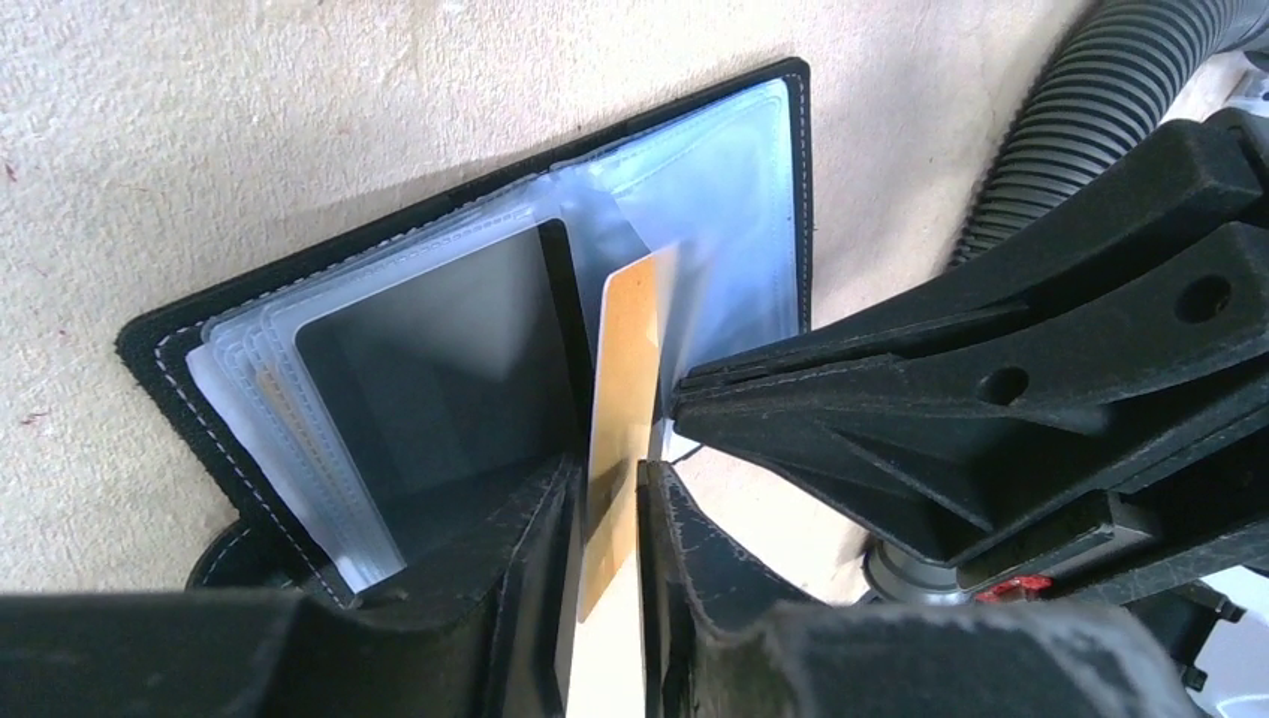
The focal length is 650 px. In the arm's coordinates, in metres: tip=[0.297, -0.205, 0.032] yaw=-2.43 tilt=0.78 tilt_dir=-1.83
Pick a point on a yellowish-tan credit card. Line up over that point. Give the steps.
Yellowish-tan credit card: at (629, 374)
Where the gripper would land: (608, 466)
Error right in the picture: about 0.006 m
Error up in the picture: about 0.021 m
Picture right, in the arm's axes = (cos(yaw), sin(yaw)) = (cos(-2.43), sin(-2.43)) = (-0.757, -0.653)
Picture up, in the arm's axes = (-sin(yaw), cos(yaw)) = (0.653, -0.757)
Move = error right * picture right + error up * picture up = 0.006 * (-0.757, -0.653) + 0.021 * (0.653, -0.757) = (0.009, -0.020) m
New position = tip + move = (0.297, -0.205) + (0.009, -0.020) = (0.306, -0.225) m
Length of the move = sqrt(0.009^2 + (-0.020)^2) = 0.022 m
Lined up already (within 0.02 m)? 0.022 >= 0.02, so no
